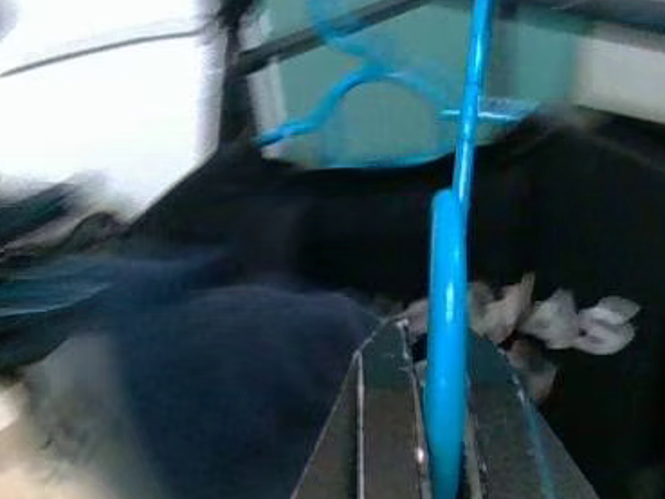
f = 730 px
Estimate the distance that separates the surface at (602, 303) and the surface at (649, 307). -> 25 mm
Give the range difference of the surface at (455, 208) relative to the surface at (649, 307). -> -291 mm
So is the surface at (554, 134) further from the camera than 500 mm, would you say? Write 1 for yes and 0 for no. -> 0
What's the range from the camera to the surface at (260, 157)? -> 405 mm
